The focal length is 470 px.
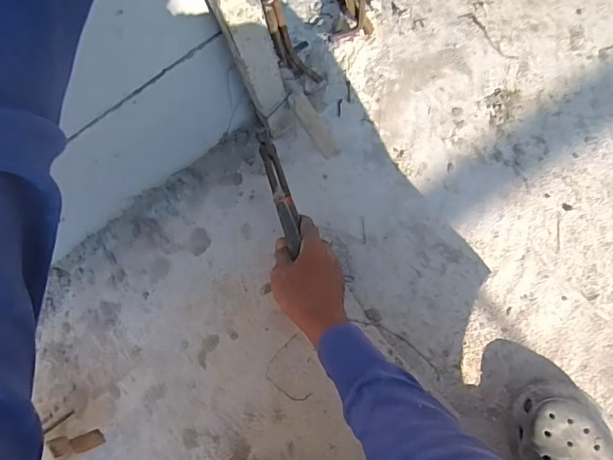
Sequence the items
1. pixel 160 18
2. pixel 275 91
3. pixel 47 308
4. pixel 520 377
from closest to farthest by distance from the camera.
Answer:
pixel 160 18
pixel 275 91
pixel 520 377
pixel 47 308

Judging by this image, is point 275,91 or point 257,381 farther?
point 257,381

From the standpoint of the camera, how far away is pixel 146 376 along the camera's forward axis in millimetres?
615

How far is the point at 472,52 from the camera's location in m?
0.63

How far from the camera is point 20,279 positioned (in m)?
0.15

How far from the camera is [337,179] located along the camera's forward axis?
24.63 inches

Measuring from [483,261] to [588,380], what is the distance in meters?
0.19

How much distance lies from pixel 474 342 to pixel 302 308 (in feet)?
0.82

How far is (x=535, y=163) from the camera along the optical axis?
60.8cm

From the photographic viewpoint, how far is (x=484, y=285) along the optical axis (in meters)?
0.60

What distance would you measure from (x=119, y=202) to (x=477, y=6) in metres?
0.54

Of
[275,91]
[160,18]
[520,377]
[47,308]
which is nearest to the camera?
[160,18]

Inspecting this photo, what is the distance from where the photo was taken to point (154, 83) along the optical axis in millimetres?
447

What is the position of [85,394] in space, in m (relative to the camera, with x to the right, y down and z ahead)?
(-0.290, 0.215, 0.615)

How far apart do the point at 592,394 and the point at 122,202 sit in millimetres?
630

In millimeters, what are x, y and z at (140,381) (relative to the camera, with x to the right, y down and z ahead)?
(-218, 198, 614)

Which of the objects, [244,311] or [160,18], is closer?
[160,18]

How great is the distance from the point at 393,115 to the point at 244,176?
8.61 inches

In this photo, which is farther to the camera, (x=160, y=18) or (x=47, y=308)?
(x=47, y=308)

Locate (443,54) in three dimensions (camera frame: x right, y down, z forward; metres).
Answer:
(0.186, -0.238, 0.637)

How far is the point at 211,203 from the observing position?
0.64 m

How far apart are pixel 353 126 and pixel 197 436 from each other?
0.45 m

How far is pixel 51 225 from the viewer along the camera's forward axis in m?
0.16
